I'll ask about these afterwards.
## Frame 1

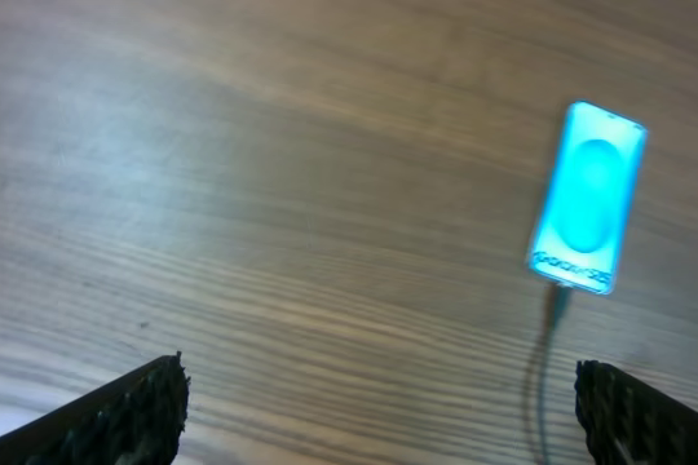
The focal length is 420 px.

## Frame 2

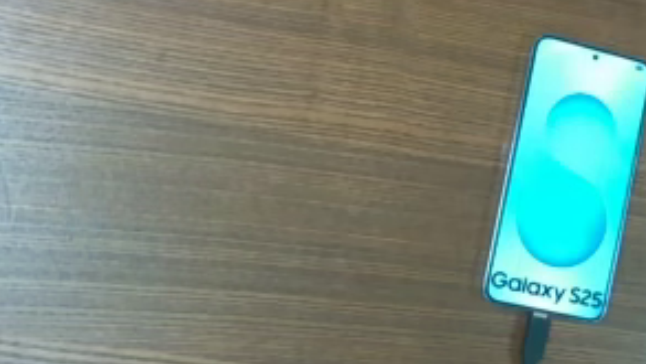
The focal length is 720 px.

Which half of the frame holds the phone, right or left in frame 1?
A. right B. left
A
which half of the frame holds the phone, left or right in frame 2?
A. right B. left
A
